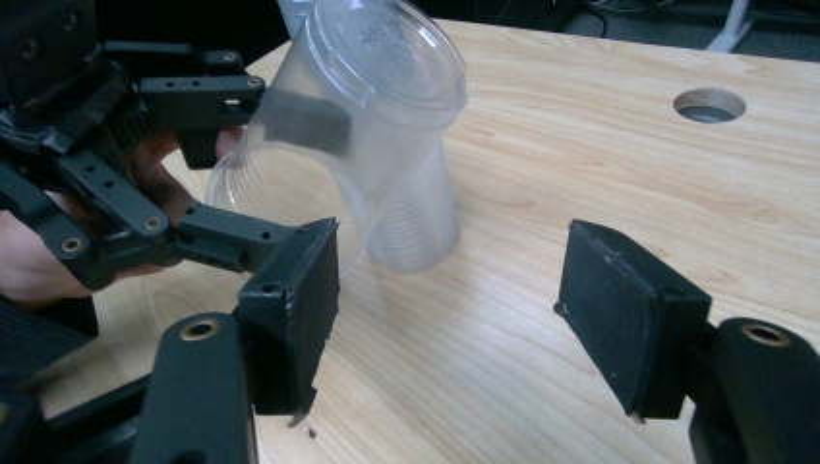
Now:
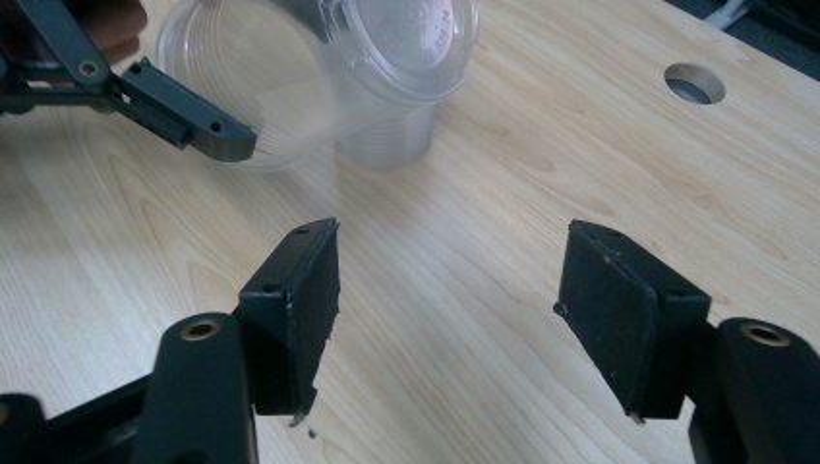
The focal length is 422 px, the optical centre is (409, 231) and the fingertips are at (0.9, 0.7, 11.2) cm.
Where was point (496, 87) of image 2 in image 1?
[510, 165]
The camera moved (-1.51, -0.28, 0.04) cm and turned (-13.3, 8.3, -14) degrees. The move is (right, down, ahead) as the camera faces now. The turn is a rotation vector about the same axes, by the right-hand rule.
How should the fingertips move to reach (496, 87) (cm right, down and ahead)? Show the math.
In image 1: (510, 165)
Lens distortion: small
With the camera's turn undone = (510, 165) rotated by (13.3, -8.3, 14) degrees = (477, 84)
Disparity in x = 477 - 496 = -19 px
Pixels from centre = 477 - 409 = 68 px
Depth = (focal length * move right - pixels from centre * move ahead) / disparity = (422 * (-1.51) - 68 * 0.04) / (-19) = (-637.22 - 2.72) / (-19) = -639.94 / (-19) = 33.7 cm
Right of the camera = (x - centre x) * depth / focal length = (496 - 409) * 33.7 / 422 = 6.9 cm
Down from the camera = (y - centre y) * depth / focal length = (87 - 231) * 33.7 / 422 = -11.5 cm
From the fingertips = (right, down, depth) - fingertips = (6.9, -11.5, 33.7) - (0.9, 0.7, 11.2) = (6.0, -12.2, 22.5) cm
Between the fingers? no
